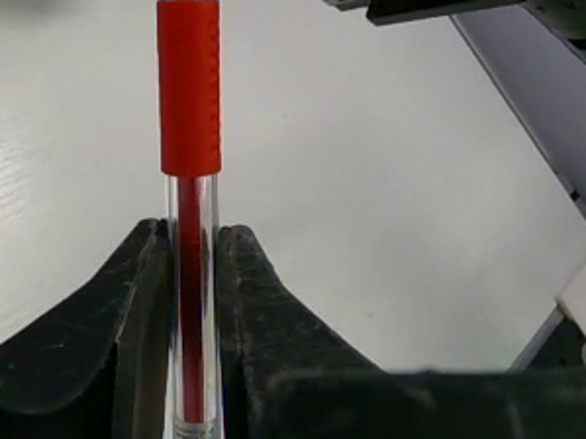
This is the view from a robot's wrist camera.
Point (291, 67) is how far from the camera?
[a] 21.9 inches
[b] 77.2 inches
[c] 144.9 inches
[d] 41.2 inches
[a]
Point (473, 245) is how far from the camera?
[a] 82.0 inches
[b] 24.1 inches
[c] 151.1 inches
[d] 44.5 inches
[b]
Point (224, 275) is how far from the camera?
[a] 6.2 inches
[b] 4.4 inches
[b]
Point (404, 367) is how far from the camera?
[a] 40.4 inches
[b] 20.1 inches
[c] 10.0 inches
[b]
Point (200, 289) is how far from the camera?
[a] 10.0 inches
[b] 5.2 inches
[b]
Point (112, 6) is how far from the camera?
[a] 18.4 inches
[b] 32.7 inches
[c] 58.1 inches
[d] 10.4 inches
[a]
